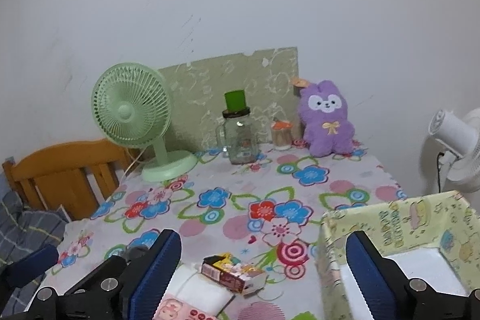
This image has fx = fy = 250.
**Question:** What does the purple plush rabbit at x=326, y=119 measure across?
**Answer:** 13 cm.

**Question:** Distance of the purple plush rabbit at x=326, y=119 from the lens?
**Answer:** 61 cm.

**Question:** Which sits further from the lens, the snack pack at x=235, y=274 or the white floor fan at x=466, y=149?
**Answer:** The white floor fan.

